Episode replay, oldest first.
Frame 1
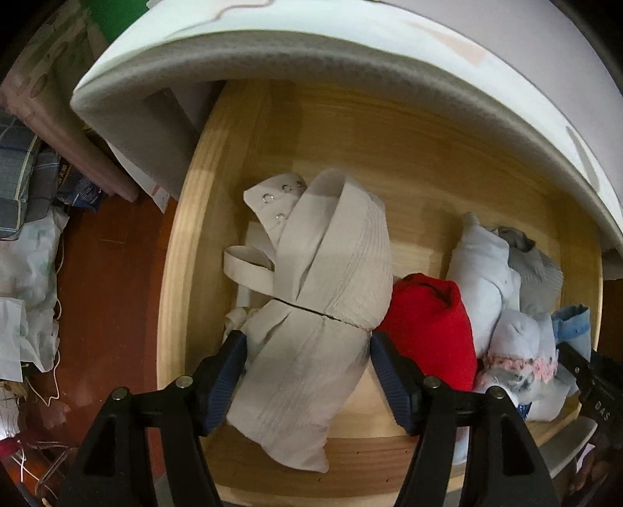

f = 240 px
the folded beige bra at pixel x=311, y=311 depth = 10.9 centimeters.
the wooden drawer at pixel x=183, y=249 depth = 9.5 centimeters.
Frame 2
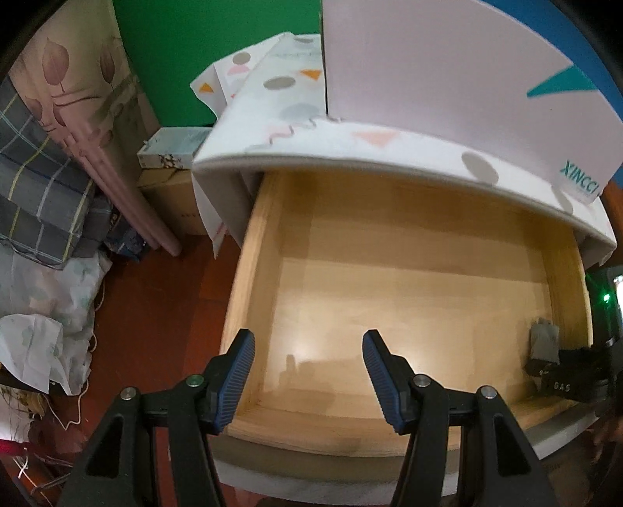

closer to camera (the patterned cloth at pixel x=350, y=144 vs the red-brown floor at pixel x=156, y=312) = The patterned cloth.
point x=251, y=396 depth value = 19.1 centimeters.
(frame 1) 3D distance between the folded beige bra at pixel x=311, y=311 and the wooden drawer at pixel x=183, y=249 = 6.5 centimeters.
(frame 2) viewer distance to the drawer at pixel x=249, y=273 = 18.1 centimeters.
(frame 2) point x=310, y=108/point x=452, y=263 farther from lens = Point x=452, y=263.
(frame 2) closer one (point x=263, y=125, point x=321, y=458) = Point x=321, y=458.
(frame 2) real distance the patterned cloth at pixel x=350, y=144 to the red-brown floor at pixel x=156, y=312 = 67.9 centimeters.
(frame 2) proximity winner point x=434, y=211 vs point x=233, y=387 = Point x=233, y=387.
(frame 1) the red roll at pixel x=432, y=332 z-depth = 11.2 centimeters.
